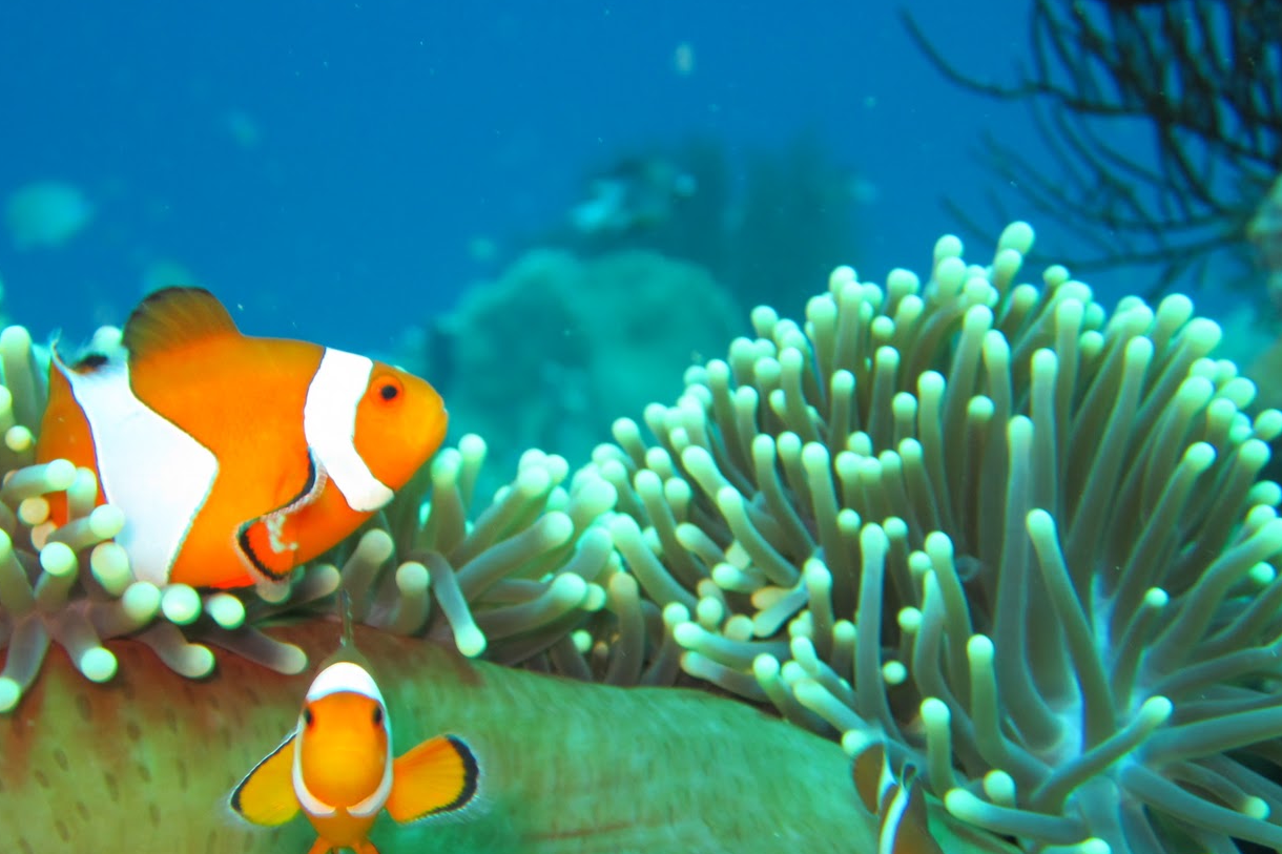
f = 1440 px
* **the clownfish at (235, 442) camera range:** 25 centimetres
